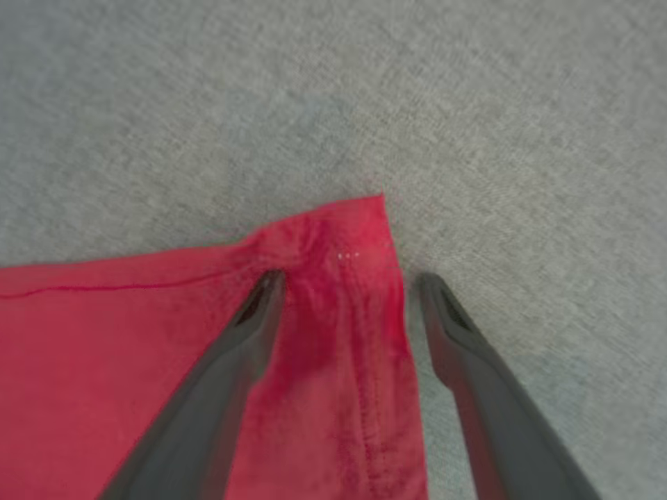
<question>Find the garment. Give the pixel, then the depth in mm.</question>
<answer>(337, 237), 92 mm</answer>
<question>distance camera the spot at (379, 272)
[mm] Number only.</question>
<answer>94</answer>
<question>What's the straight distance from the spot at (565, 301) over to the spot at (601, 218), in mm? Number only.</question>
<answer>27</answer>
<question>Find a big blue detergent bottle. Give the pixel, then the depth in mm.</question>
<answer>can't see any big blue detergent bottle</answer>
